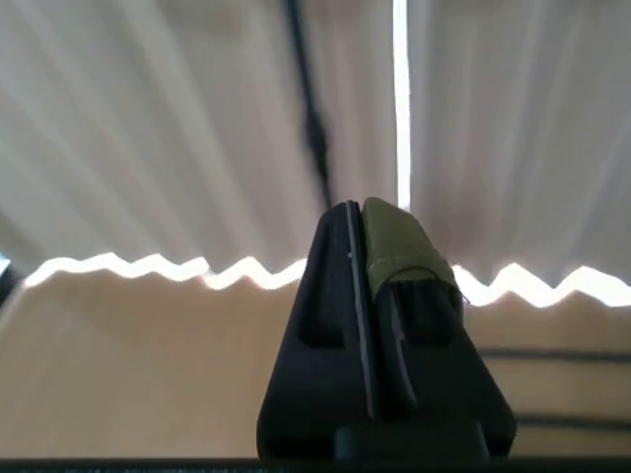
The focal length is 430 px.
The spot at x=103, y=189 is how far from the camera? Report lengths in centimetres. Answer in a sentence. That's 114 cm.
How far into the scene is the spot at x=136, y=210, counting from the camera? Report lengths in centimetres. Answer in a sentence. The spot at x=136, y=210 sits about 119 cm away.
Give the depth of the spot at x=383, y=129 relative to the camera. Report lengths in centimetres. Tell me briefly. About 81 cm.
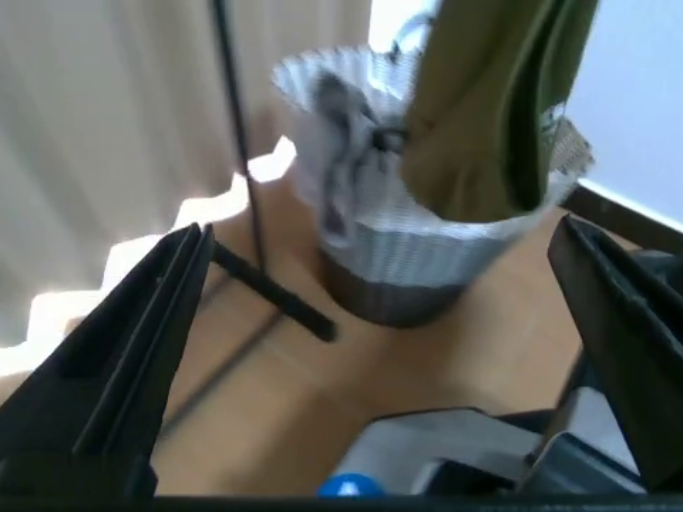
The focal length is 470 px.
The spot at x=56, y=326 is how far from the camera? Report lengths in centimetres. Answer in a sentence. That's 94 cm.
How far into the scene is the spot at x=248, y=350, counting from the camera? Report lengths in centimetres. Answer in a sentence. The spot at x=248, y=350 sits about 95 cm away.
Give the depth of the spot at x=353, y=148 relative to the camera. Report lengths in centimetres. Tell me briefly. About 59 cm.
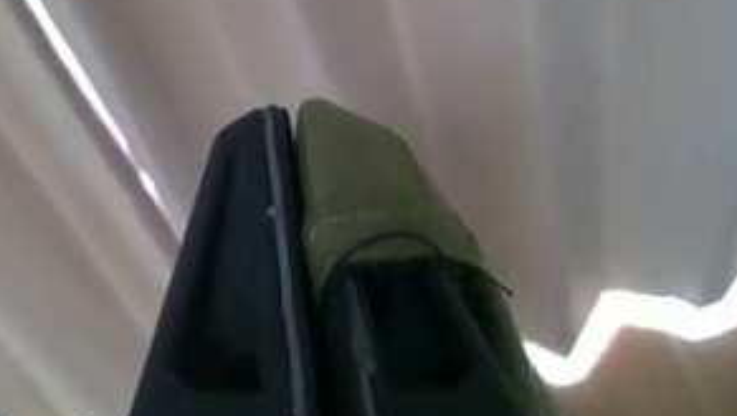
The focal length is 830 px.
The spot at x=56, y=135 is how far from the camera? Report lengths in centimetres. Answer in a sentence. That's 71 cm.
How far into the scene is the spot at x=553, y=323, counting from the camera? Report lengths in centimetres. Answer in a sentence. The spot at x=553, y=323 sits about 111 cm away.
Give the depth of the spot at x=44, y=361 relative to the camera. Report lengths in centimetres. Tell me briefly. About 98 cm.
